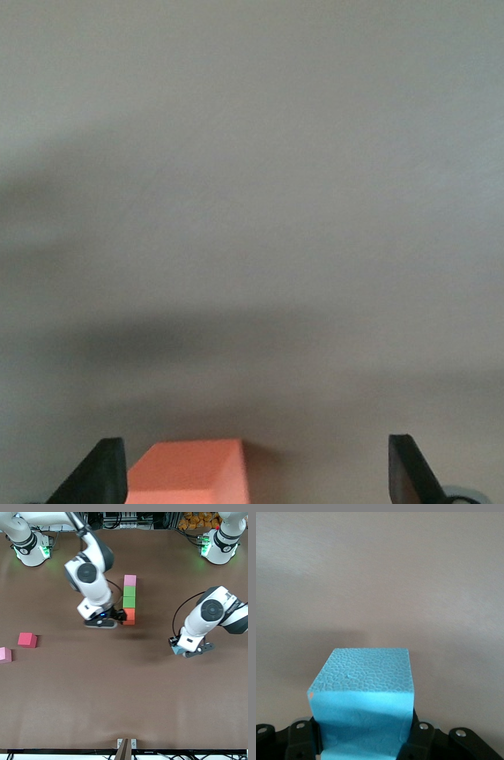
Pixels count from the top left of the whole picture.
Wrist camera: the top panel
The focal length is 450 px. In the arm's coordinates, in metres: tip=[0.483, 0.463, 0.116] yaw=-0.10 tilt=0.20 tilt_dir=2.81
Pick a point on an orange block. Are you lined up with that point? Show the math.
Orange block: at (185, 493)
Going straight down, the gripper lands at: (304, 363)
Gap right in the picture ≈ -0.053 m
Gap up in the picture ≈ -0.055 m
Picture right, in the arm's axes = (cos(yaw), sin(yaw)) = (cos(-0.10), sin(-0.10)) = (0.995, -0.100)
Picture up, in the arm's axes = (-sin(yaw), cos(yaw)) = (0.100, 0.995)
Move = gap right × picture right + gap up × picture up = -0.053 × (0.995, -0.100) + (-0.055) × (0.100, 0.995) = (-0.058, -0.049) m
New position = tip + move = (0.483, 0.463) + (-0.058, -0.049) = (0.425, 0.414) m
Length of the move = √((-0.058)² + (-0.049)²) = 0.076 m
Lined up (within 0.02 m)? 0.076 ≥ 0.02, so no
